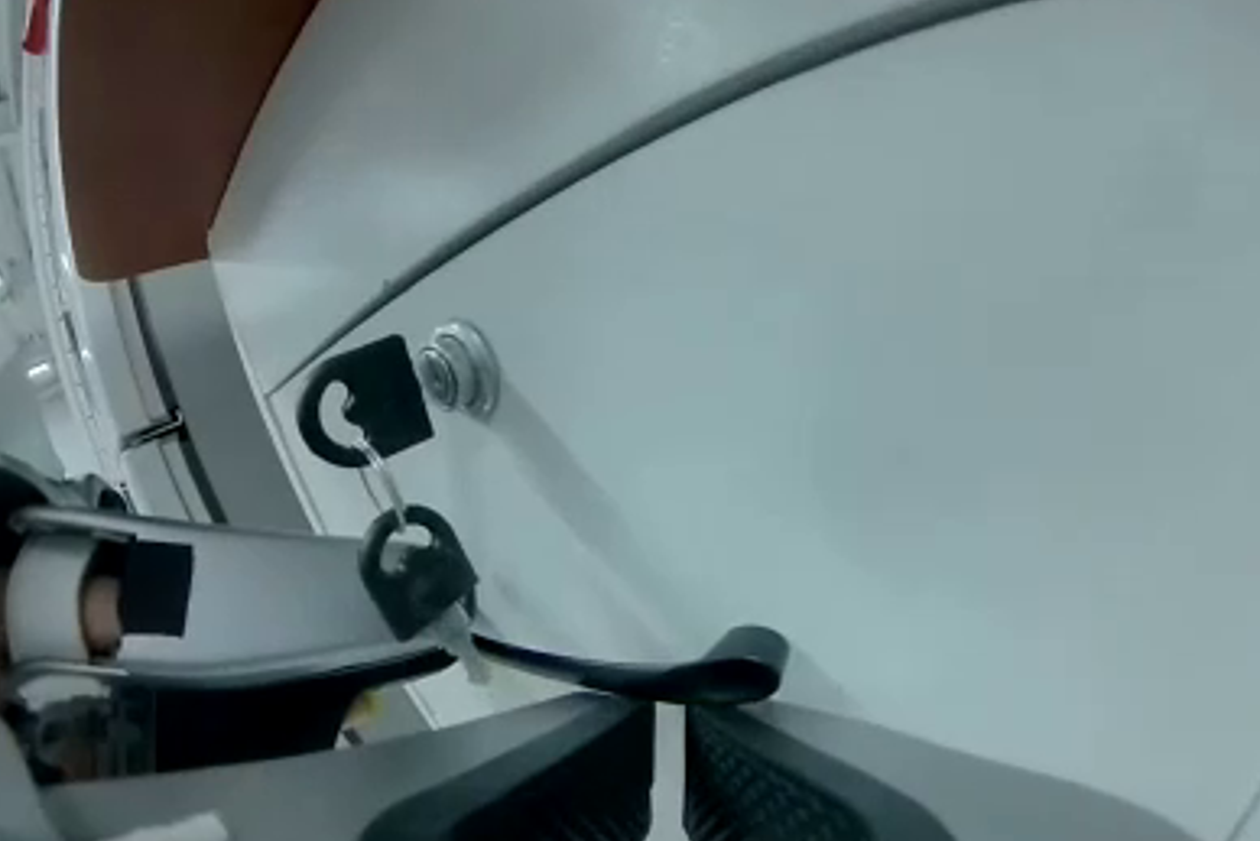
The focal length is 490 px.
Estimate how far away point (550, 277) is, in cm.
8.0
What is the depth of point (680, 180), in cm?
6.3
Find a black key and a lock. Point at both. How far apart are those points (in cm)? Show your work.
Black key: at (358, 404), depth ≈ 9.1 cm
Lock: at (456, 371), depth ≈ 9.6 cm
Difference across the image ≈ 2.1 cm
Depth difference = 9.6 − 9.1 = 0.5 cm
Distance = √(difference across the image² + depth difference²) = √(2.1² + 0.5²) = 2.2 cm
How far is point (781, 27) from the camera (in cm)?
4.8
